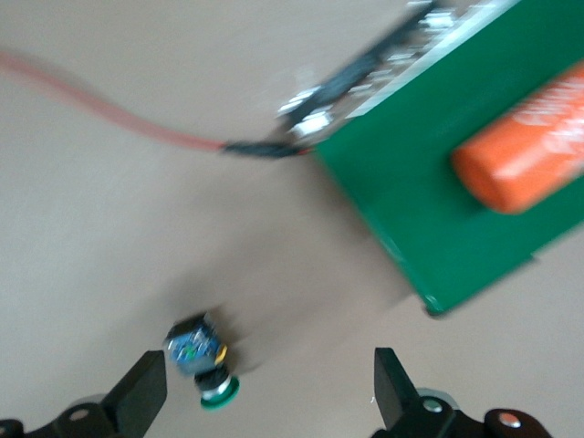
[request] Is the point at (381,93) further away from the camera than the point at (99,280)?
[reply] no
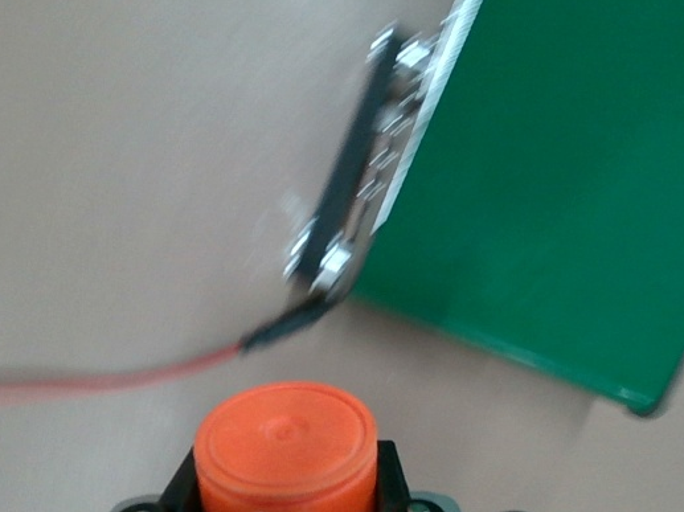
[request] Is the point at (361,132) further away from the camera than the point at (560,507)?
[reply] no
